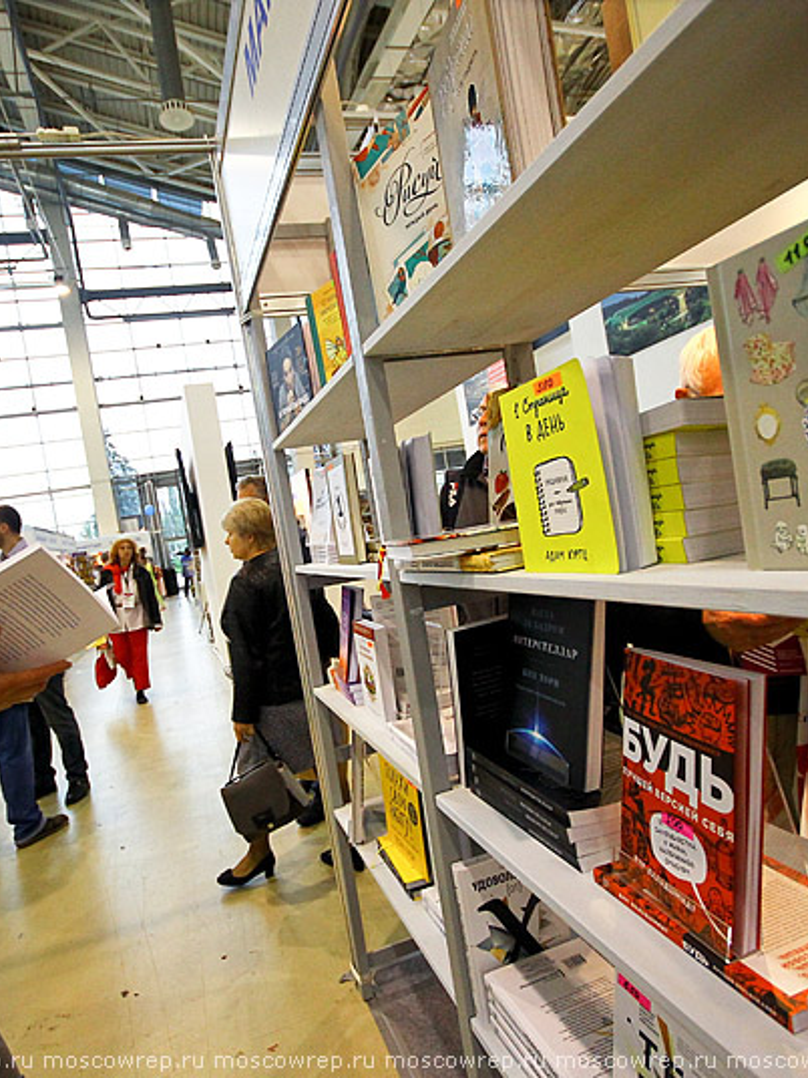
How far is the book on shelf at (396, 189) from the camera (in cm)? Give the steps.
Endpoints: (426, 87), (382, 319)
Real span ≈ 40.0 cm
Span in the image = √((426 − 382)² + (319 − 87)²) = 236 px
Focal length ≈ 630 px
Distance = focal length × real span ÷ span in the image = 630 × 40.0 ÷ 236 = 106.8 cm
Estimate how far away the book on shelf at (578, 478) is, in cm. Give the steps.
Endpoints: (570, 359), (599, 574)
Real span ≈ 26.1 cm
Span in the image = √((599 − 570)² + (574 − 359)²) = 217 px
Distance = focal length × real span ÷ span in the image = 630 × 26.1 ÷ 217 = 75.8 cm
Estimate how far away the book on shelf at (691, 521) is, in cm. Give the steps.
Endpoints: (653, 526), (739, 517)
Real span ≈ 10.3 cm
Span in the image = √((739 − 653)² + (526 − 517)²) = 86 px
Distance = focal length × real span ÷ span in the image = 630 × 10.3 ÷ 86 = 75.5 cm
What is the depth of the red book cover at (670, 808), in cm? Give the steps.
Endpoints: (700, 661), (684, 951)
Real span ≈ 33.0 cm
Span in the image = √((700 − 684)² + (951 − 661)²) = 290 px
Distance = focal length × real span ÷ span in the image = 630 × 33.0 ÷ 290 = 71.7 cm
